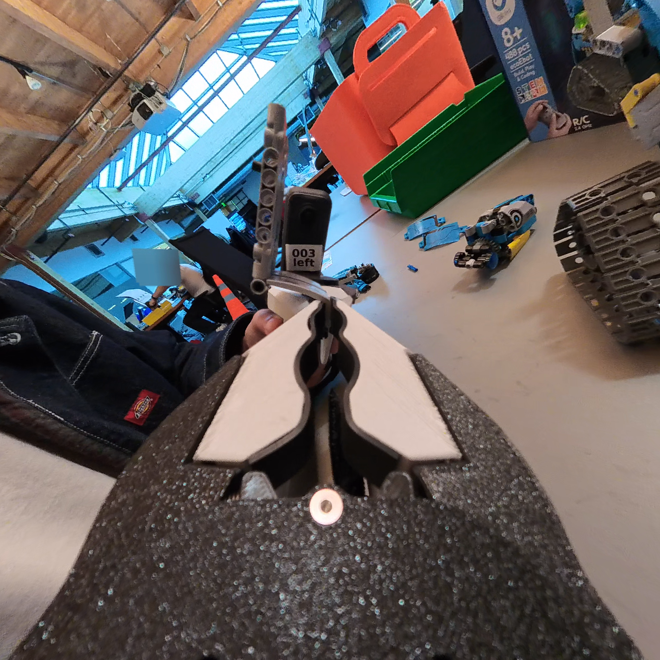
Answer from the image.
Report the depth value at the point at (541, 291).
Answer:
0.234 metres
Report the depth value at the point at (16, 453).
Answer:
0.237 metres
Report the depth value at the point at (311, 185).
Answer:
2.865 metres
Report the depth value at the point at (106, 452).
Answer:
0.274 metres
